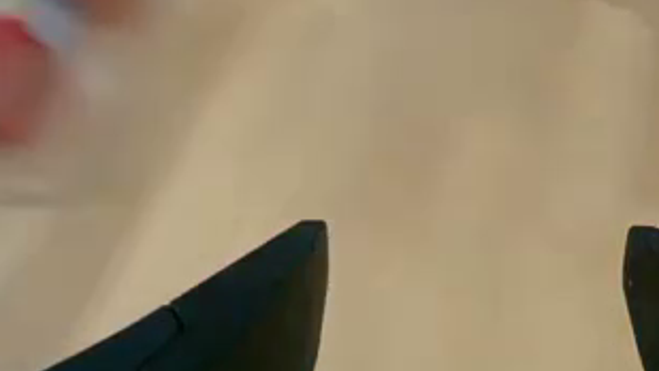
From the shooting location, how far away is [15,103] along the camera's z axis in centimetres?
39.6

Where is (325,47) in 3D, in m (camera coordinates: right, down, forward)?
(-0.002, -0.084, 0.421)

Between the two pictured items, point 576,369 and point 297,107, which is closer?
point 576,369

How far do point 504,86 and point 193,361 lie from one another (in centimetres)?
35.7

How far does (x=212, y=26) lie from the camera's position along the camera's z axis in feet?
1.430

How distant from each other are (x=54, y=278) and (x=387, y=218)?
17.1 cm

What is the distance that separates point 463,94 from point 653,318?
31.5 centimetres

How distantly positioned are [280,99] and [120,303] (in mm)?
140

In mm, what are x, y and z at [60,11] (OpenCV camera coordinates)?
(-169, -111, 452)

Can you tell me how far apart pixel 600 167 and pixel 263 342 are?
33.0 centimetres

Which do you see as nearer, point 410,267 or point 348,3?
point 410,267

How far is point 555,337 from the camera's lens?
0.330m

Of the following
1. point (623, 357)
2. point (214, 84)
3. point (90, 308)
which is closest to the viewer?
point (623, 357)

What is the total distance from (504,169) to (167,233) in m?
0.183

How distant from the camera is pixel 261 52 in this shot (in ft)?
1.390

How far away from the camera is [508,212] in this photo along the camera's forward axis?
1.184 feet

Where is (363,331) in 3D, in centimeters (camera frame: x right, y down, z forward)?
(1.8, 7.0, 34.2)

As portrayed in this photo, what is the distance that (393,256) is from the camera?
35.7 centimetres

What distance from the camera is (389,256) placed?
0.357 m

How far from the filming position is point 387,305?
1.137ft

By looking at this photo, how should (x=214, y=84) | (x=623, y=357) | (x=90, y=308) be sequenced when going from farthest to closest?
(x=214, y=84) > (x=90, y=308) > (x=623, y=357)

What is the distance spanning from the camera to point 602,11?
16.27 inches
